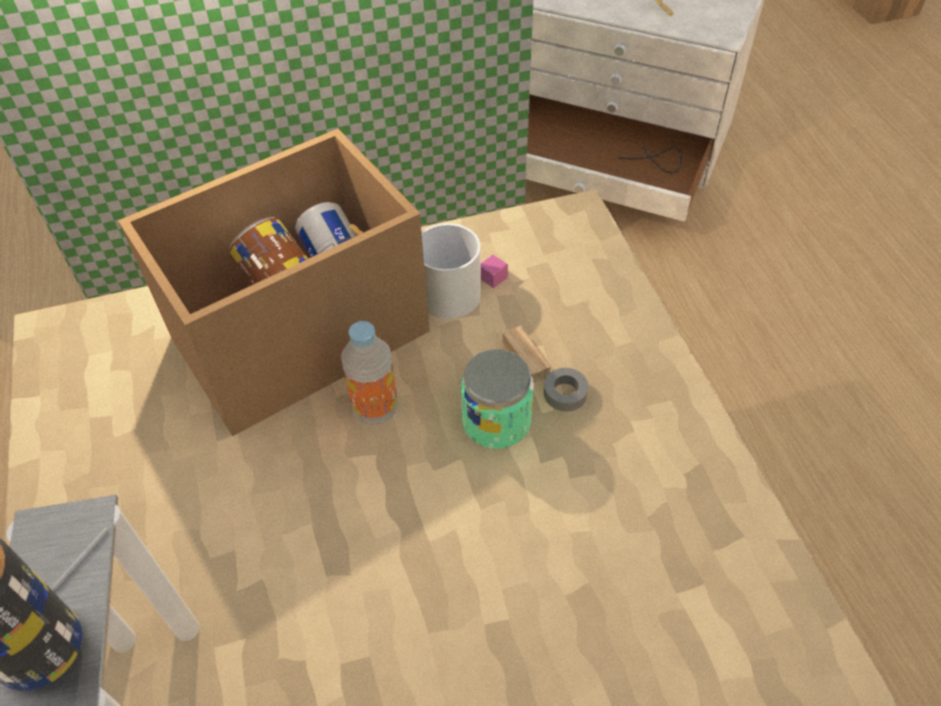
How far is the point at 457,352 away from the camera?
1180 millimetres

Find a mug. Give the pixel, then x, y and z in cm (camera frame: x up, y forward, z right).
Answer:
(451, 284), at (9.2, 116.3, -2.5)

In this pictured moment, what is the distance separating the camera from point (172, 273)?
1.118m

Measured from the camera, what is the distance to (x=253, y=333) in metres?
0.998

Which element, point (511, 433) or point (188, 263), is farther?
point (188, 263)

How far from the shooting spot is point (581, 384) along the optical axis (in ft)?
3.672

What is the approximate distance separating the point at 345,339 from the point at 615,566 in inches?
17.08

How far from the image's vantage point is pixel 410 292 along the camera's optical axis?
1121mm

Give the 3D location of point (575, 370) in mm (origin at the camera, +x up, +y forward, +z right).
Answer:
(-23, 1133, 138)

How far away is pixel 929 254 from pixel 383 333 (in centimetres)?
161.1

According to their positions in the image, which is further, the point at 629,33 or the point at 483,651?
the point at 629,33

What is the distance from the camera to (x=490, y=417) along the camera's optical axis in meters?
1.025

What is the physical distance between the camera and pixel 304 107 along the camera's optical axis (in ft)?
4.986

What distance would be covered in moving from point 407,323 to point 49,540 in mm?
548

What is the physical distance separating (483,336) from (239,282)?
1.137ft

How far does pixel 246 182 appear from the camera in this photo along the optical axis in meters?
1.092

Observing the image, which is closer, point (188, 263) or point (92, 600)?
point (92, 600)

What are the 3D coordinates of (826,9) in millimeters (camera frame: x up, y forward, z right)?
(1125, 2833, 1167)

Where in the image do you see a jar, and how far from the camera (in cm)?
(496,398), 100.7 cm
